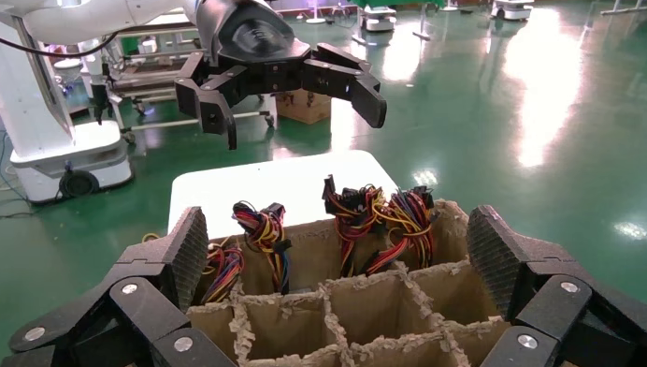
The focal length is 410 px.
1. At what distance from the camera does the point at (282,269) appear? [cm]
approx. 46.4 cm
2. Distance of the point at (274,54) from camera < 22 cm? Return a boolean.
false
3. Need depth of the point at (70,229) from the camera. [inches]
approx. 85.5 in
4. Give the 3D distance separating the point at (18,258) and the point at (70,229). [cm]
approx. 27.6 cm
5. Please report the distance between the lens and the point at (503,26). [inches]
approx. 225.3 in
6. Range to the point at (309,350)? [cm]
approx. 43.7 cm
